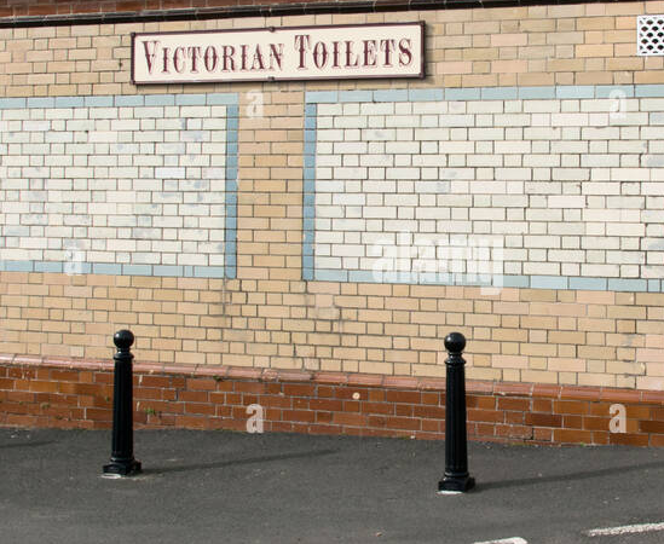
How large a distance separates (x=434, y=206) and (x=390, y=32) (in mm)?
1403

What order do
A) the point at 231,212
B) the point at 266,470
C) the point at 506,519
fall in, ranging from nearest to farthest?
1. the point at 506,519
2. the point at 266,470
3. the point at 231,212

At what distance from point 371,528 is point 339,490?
3.21ft

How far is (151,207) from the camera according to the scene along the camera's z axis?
1042cm

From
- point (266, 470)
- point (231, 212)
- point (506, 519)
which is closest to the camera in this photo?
point (506, 519)

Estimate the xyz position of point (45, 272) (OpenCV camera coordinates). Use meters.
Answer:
(-2.44, 0.01, 10.77)

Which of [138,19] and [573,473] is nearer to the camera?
[573,473]

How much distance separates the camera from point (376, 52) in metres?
9.67

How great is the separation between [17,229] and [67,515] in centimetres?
393

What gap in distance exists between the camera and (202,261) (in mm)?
10250

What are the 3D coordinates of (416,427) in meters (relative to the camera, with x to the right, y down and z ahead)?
(0.65, 1.20, 9.40)

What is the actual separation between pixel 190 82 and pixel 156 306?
187cm

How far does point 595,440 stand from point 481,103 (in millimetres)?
2696

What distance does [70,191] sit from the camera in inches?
421

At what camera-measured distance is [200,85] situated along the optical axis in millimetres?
10277

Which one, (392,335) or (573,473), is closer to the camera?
(573,473)

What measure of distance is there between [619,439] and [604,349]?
671 mm

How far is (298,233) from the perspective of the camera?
9939mm

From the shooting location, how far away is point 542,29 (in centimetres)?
919

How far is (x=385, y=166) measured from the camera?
965 cm

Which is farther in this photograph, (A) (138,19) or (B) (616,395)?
(A) (138,19)

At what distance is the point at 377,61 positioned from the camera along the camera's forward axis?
9.67 m

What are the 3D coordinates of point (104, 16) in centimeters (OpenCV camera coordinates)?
(-189, -214, 1059)
